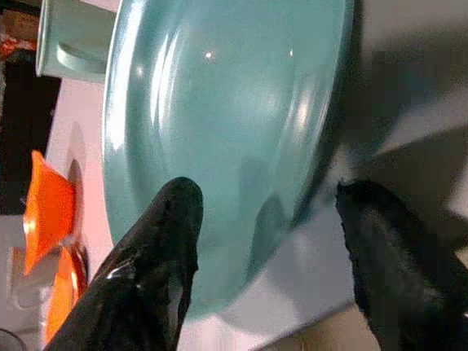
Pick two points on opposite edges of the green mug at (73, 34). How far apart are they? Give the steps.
True size ≈ 7.0 cm
Endpoints: (67, 76), (79, 2)
Apparent size = √((79 − 67)² + (76 − 2)²) = 75 px
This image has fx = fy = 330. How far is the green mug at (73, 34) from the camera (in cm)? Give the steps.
Depth = focal length × true size / apparent size = 330 × 7.0 / 75 = 30.8 cm
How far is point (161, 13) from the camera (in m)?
0.216
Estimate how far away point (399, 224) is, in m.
0.072
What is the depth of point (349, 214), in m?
0.088
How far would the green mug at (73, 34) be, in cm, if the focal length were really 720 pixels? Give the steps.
Depth = focal length × true size / apparent size = 720 × 7.0 / 75 = 67.2 cm
